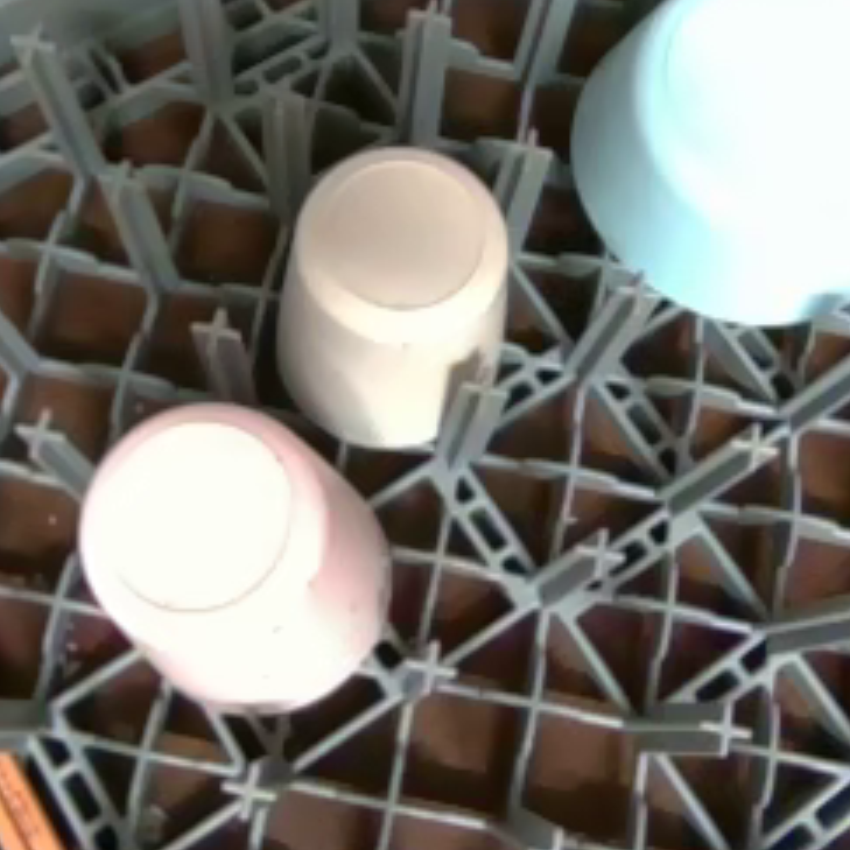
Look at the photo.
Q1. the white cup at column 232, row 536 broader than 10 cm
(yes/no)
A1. No

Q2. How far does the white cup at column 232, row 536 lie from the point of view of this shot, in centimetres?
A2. 25.2

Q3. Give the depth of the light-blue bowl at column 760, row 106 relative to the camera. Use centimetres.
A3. 33.7

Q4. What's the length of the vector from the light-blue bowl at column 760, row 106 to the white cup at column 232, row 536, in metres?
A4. 0.201

